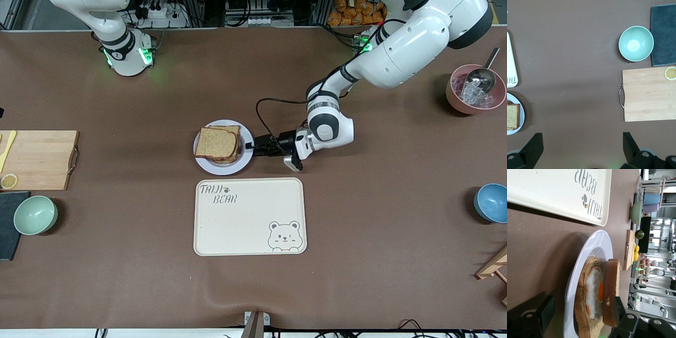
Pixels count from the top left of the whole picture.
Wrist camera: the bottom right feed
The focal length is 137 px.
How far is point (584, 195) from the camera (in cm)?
22.8
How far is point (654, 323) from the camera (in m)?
0.10
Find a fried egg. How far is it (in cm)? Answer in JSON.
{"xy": [593, 288], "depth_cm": 21.6}
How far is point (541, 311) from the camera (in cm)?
12.1
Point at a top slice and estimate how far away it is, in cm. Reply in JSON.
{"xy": [611, 288], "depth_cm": 19.4}
